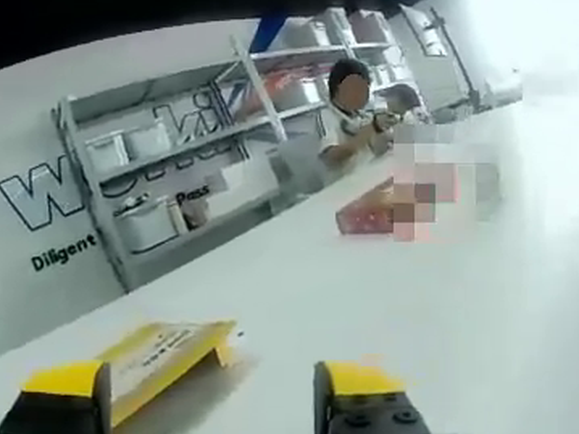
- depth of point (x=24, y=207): 6.0 feet
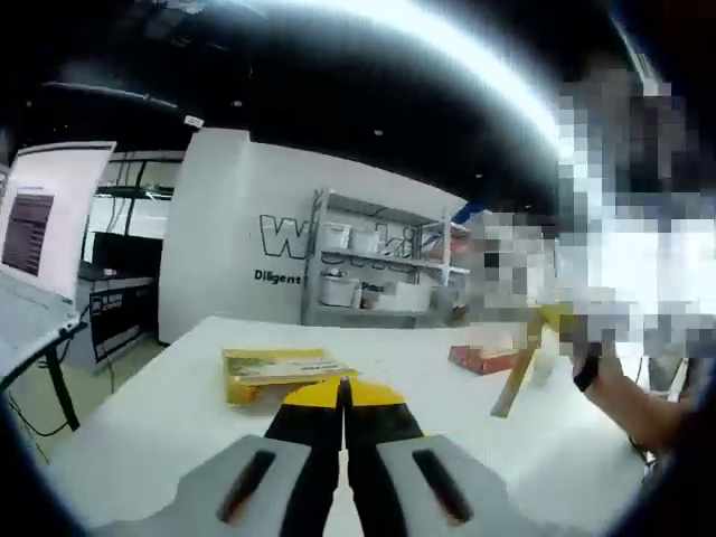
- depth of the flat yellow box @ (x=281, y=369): 1.3 feet
